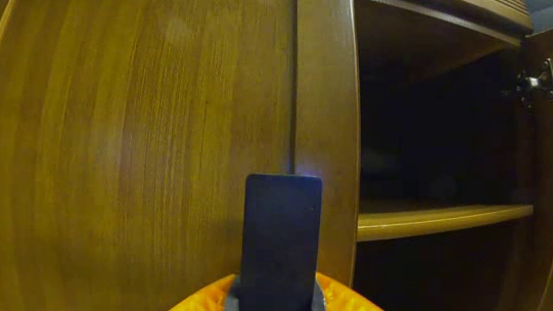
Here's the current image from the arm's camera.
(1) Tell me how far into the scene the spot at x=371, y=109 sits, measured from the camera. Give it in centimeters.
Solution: 57.4cm.
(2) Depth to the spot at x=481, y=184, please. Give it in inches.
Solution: 15.1in.
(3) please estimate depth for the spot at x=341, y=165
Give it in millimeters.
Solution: 151mm.
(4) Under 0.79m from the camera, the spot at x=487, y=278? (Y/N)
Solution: Y.
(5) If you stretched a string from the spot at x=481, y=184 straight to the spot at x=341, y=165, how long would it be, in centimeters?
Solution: 34.5cm.
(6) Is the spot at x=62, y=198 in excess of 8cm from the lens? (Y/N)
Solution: Y.
